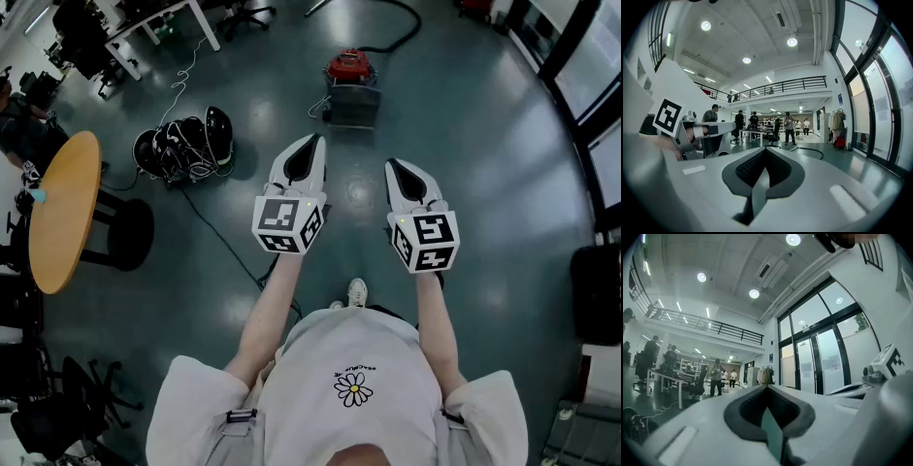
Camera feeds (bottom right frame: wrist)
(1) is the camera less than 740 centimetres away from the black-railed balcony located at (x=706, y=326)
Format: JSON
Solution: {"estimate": true}
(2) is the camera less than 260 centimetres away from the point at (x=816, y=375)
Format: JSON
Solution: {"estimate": true}
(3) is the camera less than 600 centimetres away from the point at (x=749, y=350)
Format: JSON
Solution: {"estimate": true}
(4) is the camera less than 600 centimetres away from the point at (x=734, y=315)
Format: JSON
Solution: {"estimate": true}
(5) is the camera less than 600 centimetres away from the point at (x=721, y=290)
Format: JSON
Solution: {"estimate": true}
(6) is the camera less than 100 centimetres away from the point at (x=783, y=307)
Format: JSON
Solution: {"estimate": false}
